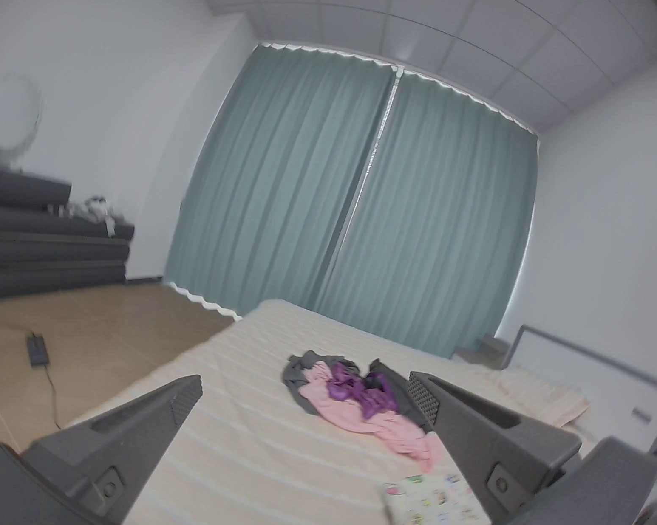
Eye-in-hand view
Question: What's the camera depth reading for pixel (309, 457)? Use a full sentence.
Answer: Seen from the camera, pixel (309, 457) lies at a depth of 0.37m.

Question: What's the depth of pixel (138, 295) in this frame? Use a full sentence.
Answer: From the lens, pixel (138, 295) is about 1.43m away.

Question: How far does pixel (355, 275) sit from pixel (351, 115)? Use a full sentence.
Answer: The Euclidean distance from pixel (351, 115) to pixel (355, 275) measures 1.46m.

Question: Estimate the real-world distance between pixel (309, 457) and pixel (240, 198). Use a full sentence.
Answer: The vector from pixel (309, 457) to pixel (240, 198) has a length of 1.97m.

